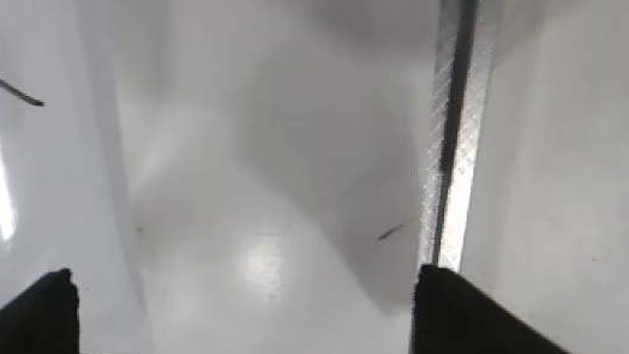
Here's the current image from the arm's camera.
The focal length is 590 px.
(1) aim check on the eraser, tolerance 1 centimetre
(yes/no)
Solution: No.
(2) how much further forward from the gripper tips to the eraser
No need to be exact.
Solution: Roughly 1 centimetre.
